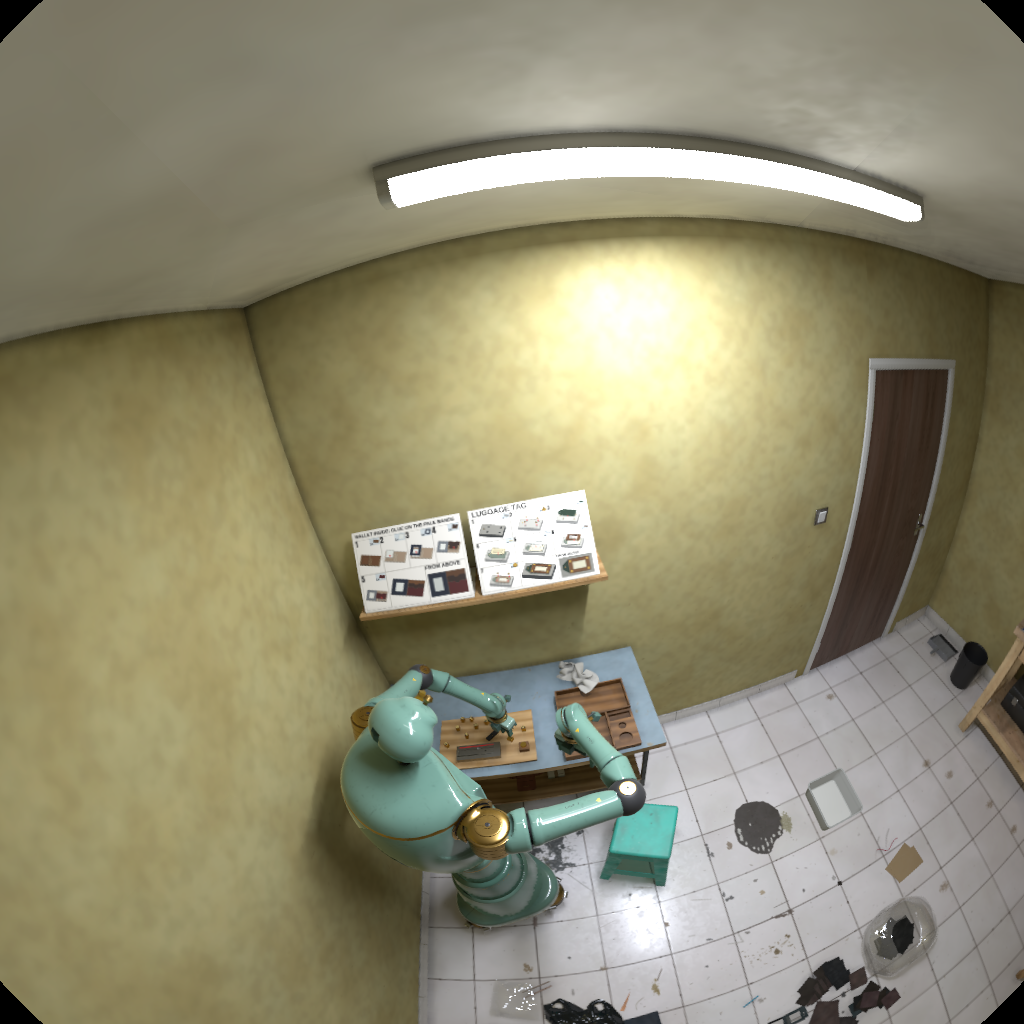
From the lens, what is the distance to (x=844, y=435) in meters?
1.473

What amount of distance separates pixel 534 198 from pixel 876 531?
2.383 m

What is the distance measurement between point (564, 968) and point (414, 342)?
2.661 metres

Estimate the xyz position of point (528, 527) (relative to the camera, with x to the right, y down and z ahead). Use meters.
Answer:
(0.058, 0.054, 1.461)

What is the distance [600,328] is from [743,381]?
0.600 meters

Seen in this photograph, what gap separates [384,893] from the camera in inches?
44.95

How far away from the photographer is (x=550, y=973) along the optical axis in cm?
103.9

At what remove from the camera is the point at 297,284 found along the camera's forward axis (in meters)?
1.122

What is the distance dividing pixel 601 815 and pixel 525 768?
78.3 centimetres

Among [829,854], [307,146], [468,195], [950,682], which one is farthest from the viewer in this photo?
[950,682]

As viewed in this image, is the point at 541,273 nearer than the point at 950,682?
Yes

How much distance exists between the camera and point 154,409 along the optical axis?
73.2 cm

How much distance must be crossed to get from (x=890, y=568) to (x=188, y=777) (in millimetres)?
3399

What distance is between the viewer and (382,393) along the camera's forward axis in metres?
1.324

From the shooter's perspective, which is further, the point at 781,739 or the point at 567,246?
the point at 781,739

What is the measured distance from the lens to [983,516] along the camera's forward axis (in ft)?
5.047

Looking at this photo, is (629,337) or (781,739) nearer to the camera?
(629,337)

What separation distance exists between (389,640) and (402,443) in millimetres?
933

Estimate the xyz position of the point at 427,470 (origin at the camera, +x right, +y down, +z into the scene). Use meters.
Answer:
(-0.299, -0.147, 1.456)

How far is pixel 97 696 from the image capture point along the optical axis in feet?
1.453

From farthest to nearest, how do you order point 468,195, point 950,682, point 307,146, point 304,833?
point 950,682 > point 304,833 > point 468,195 > point 307,146

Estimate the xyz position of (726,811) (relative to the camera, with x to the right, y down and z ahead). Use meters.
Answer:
(1.135, 1.584, 1.611)

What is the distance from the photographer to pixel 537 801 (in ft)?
6.388
